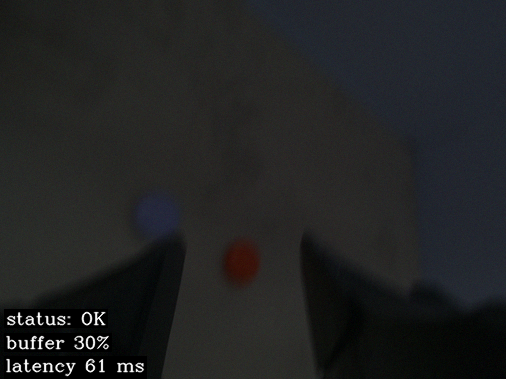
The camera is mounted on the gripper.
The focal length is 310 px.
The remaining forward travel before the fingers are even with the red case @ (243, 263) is 0.10m.
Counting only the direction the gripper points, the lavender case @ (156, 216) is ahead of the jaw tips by 0.11m.
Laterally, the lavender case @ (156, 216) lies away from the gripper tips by 0.09m left.
